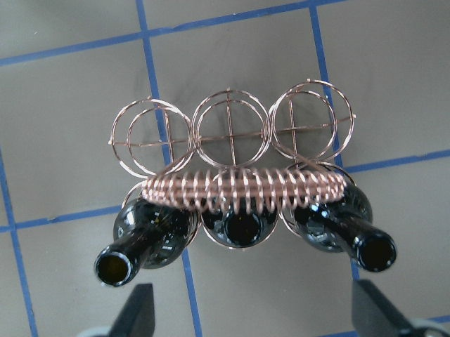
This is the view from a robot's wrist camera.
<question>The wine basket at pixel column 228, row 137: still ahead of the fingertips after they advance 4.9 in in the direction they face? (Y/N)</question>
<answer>Y</answer>
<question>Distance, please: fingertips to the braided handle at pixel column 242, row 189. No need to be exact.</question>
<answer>~2 in</answer>
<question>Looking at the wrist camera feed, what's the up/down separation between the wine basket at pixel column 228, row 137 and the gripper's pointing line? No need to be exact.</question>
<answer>3 in up</answer>
